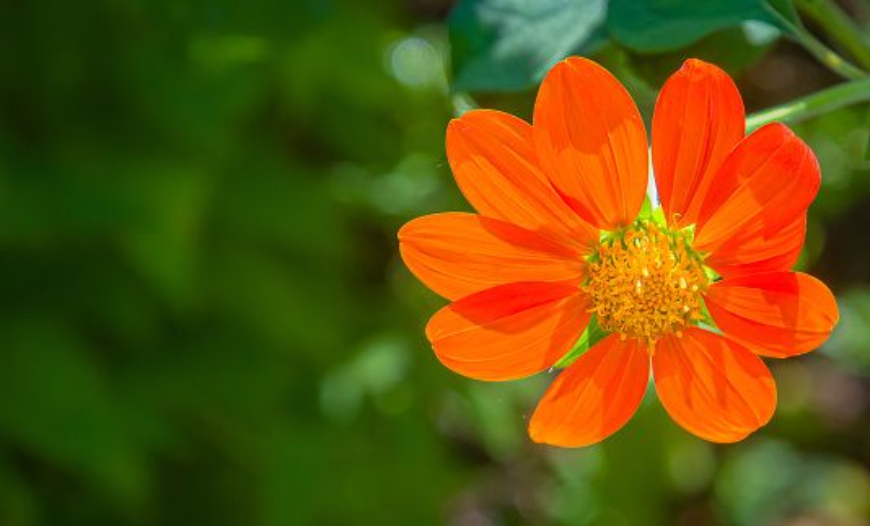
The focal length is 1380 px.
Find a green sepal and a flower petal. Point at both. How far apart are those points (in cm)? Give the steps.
Green sepal: at (582, 344), depth ≈ 23.5 cm
Flower petal: at (483, 254), depth ≈ 22.4 cm
Difference across the image ≈ 2.3 cm
Depth difference = 23.5 − 22.4 = 1.1 cm
Straight-line distance = √(difference across the image² + depth difference²) = √(2.3² + 1.1²) = 2.5 cm
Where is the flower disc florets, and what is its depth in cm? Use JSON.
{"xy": [645, 284], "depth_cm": 23.9}
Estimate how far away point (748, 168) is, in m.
0.211
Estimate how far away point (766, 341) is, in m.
0.215
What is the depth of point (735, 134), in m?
0.211
